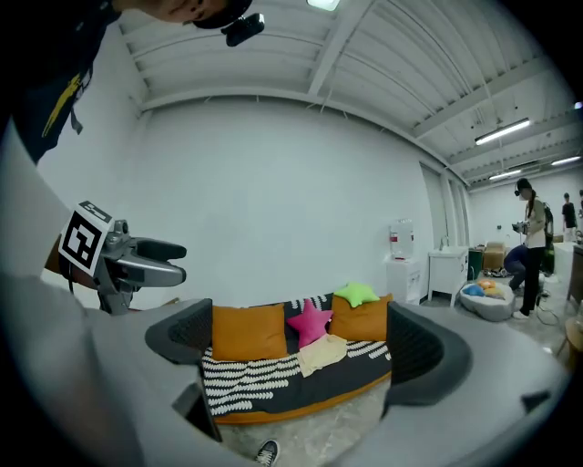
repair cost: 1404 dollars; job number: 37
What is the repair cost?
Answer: The repair cost is 1404 dollars.
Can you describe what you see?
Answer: I see a large white-walled room with a couch holding orange cushions, a pink and a green star-shaped pillow and a pale cloth, with another gripper on the left and people in the background on the right.
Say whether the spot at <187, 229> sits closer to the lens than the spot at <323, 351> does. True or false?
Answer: False
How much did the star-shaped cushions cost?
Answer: I can't tell from the photo.
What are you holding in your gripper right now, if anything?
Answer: Nothing that I can see.
